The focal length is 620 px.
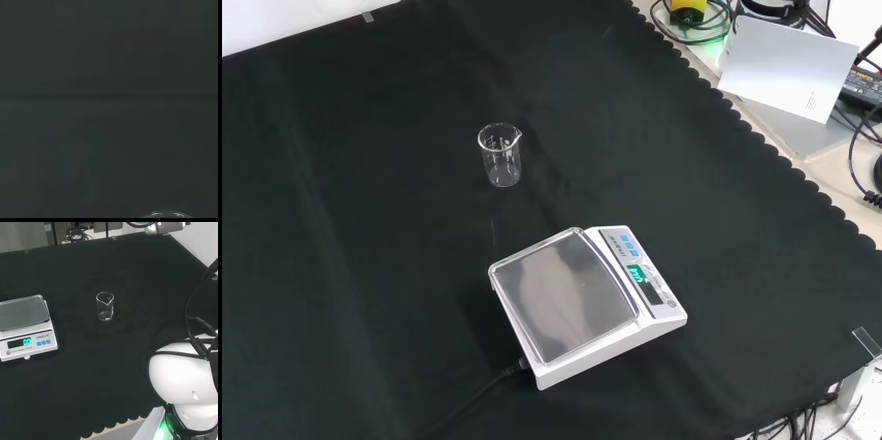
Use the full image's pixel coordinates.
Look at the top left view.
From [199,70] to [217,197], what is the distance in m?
0.231

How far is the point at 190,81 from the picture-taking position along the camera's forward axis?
82.0cm

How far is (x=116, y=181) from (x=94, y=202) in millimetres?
37

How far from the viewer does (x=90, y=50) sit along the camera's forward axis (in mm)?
886

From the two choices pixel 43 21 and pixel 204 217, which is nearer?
pixel 204 217

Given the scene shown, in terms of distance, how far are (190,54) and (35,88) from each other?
0.220 m

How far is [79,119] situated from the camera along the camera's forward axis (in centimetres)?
77.1

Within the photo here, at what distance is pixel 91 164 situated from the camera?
0.709 m

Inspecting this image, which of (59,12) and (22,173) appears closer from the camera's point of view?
(22,173)

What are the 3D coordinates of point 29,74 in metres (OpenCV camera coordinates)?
(-0.105, -0.045, 0.845)

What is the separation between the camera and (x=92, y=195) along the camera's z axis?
672 mm

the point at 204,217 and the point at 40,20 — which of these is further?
the point at 40,20

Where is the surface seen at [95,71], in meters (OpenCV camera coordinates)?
(-0.018, -0.050, 0.845)

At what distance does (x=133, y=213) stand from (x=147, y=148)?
10.0 centimetres

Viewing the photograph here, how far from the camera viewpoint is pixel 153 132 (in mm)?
744

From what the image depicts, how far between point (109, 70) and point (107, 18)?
133 millimetres

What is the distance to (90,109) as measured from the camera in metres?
0.784

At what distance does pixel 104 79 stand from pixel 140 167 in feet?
0.565

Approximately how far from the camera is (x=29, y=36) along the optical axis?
91.9 centimetres

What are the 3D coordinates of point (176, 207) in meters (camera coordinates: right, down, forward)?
(0.071, 0.104, 0.653)

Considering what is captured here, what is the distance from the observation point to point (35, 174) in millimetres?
701
